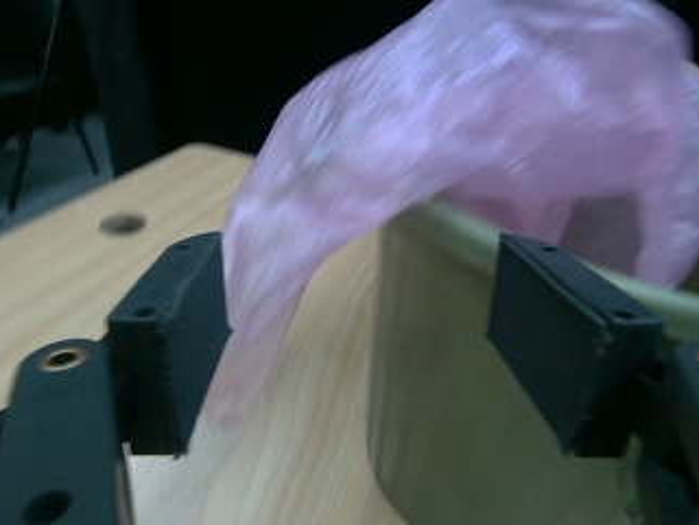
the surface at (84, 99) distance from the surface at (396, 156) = 8 feet
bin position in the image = (448, 362)
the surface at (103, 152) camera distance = 7 feet
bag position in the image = (470, 112)
